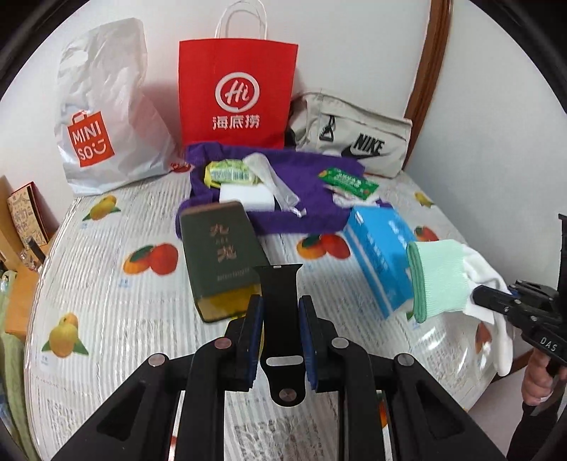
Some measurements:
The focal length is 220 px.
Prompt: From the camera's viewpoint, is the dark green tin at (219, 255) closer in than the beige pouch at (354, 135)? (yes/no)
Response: yes

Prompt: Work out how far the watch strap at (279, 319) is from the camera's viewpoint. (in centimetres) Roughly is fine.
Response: 12

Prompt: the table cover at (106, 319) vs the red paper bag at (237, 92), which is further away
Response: red paper bag

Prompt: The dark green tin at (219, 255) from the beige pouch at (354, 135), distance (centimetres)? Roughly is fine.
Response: 42

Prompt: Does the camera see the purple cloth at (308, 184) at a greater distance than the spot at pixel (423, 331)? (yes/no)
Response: yes

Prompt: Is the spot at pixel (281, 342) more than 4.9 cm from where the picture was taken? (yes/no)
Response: yes

